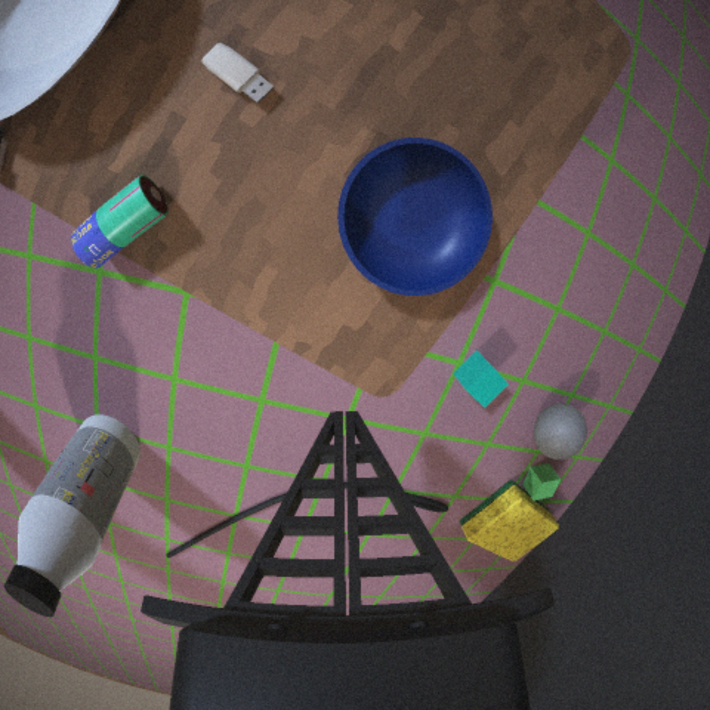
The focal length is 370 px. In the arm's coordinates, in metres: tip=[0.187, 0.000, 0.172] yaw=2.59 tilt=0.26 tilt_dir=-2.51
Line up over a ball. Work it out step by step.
Ball: at (559, 431)
Going straight down, the gripper lands at: (329, 340)
Error right in the picture: about 0.156 m
Error up in the picture: about -0.065 m
Picture right, in the arm's axes = (cos(yaw), sin(yaw)) = (cos(2.59), sin(2.59)) = (-0.852, 0.524)
Picture up, in the arm's axes = (-sin(yaw), cos(yaw)) = (-0.524, -0.852)
Move = error right * picture right + error up * picture up = 0.156 * (-0.852, 0.524) + (-0.065) * (-0.524, -0.852) = (-0.099, 0.137) m
Target = tip + move = (0.187, 0.000) + (-0.099, 0.137) = (0.088, 0.137) m
Distance to move = sqrt((-0.099)^2 + 0.137^2) = 0.169 m
Lined up before moving (within 0.02 m)? 0.169 >= 0.02, so no
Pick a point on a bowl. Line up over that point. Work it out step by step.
Bowl: at (414, 216)
Going straight down, the gripper lands at: (329, 340)
Error right in the picture: about 0.047 m
Error up in the picture: about 0.070 m
Picture right, in the arm's axes = (cos(yaw), sin(yaw)) = (cos(2.59), sin(2.59)) = (-0.852, 0.524)
Picture up, in the arm's axes = (-sin(yaw), cos(yaw)) = (-0.524, -0.852)
Move = error right * picture right + error up * picture up = 0.047 * (-0.852, 0.524) + 0.070 * (-0.524, -0.852) = (-0.077, -0.035) m
Target = tip + move = (0.187, 0.000) + (-0.077, -0.035) = (0.110, -0.035) m
Distance to move = sqrt((-0.077)^2 + (-0.035)^2) = 0.085 m
Lined up before moving (within 0.02 m)? 0.085 >= 0.02, so no
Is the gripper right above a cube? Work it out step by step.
Cube: at (479, 379)
Going straight down, the gripper lands at: (329, 340)
Error right in the picture: about 0.089 m
Error up in the picture: about -0.022 m
Picture right, in the arm's axes = (cos(yaw), sin(yaw)) = (cos(2.59), sin(2.59)) = (-0.852, 0.524)
Picture up, in the arm's axes = (-sin(yaw), cos(yaw)) = (-0.524, -0.852)
Move = error right * picture right + error up * picture up = 0.089 * (-0.852, 0.524) + (-0.022) * (-0.524, -0.852) = (-0.064, 0.065) m
Target = tip + move = (0.187, 0.000) + (-0.064, 0.065) = (0.123, 0.065) m
Distance to move = sqrt((-0.064)^2 + 0.065^2) = 0.091 m
Lined up (within 0.02 m)? 0.091 >= 0.02, so no
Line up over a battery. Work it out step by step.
Battery: at (119, 222)
Going straight down, the gripper lands at: (329, 340)
Error right in the picture: about -0.102 m
Error up in the picture: about 0.080 m
Picture right, in the arm's axes = (cos(yaw), sin(yaw)) = (cos(2.59), sin(2.59)) = (-0.852, 0.524)
Picture up, in the arm's axes = (-sin(yaw), cos(yaw)) = (-0.524, -0.852)
Move = error right * picture right + error up * picture up = -0.102 * (-0.852, 0.524) + 0.080 * (-0.524, -0.852) = (0.045, -0.122) m
Target = tip + move = (0.187, 0.000) + (0.045, -0.122) = (0.232, -0.122) m
Distance to move = sqrt(0.045^2 + (-0.122)^2) = 0.130 m
Lined up before moving (within 0.02 m)? 0.130 >= 0.02, so no
